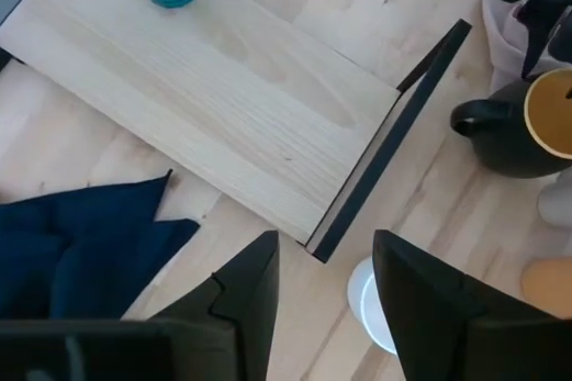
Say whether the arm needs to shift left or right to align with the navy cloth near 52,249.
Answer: left
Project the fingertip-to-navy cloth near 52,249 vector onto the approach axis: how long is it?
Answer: approx. 0.225 m
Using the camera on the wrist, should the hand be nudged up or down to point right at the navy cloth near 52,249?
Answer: down
